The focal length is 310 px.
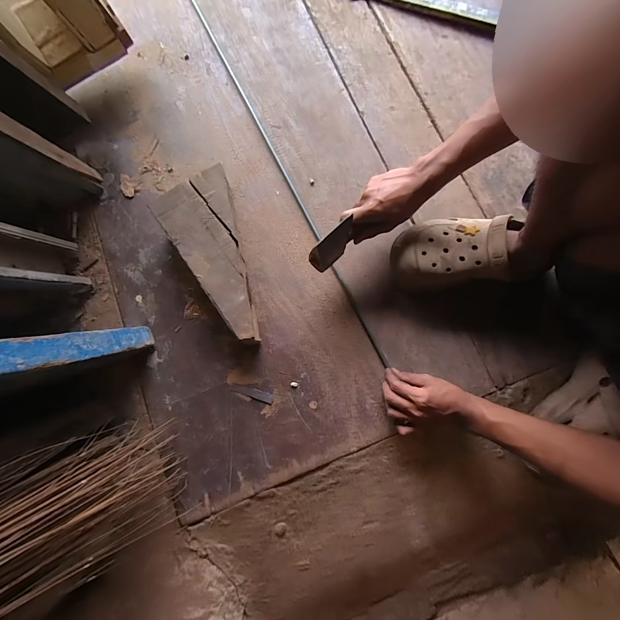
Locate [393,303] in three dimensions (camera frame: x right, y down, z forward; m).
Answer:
(0.147, -0.012, 0.536)

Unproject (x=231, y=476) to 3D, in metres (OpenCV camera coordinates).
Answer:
(-0.123, 0.259, 0.479)

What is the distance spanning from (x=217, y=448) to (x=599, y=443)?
0.495 m

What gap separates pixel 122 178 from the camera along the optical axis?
22.89 inches

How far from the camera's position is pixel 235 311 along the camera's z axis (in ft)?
1.471

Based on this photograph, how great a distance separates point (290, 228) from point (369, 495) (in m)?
0.479

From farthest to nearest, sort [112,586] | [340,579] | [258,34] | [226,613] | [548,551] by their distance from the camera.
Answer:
1. [258,34]
2. [548,551]
3. [340,579]
4. [226,613]
5. [112,586]

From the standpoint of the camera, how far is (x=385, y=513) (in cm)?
51.6

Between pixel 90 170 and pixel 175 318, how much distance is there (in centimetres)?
30.4

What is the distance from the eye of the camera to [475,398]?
45.7 centimetres

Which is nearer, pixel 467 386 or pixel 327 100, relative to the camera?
pixel 467 386

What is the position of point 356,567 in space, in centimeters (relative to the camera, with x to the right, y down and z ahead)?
(8.1, 44.5, 53.0)

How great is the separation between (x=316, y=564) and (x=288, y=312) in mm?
425

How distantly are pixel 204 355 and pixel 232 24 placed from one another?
2.321 ft

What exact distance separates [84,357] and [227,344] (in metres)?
0.205

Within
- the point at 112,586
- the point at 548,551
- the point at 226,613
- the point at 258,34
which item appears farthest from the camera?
the point at 258,34

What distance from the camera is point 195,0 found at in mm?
683

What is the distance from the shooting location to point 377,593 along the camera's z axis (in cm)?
55.9

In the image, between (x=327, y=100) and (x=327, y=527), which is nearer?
(x=327, y=527)

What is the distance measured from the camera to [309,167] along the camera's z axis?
1.917 feet

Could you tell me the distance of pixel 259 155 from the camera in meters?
0.594

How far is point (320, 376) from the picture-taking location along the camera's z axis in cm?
51.0

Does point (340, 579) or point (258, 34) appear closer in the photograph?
point (340, 579)
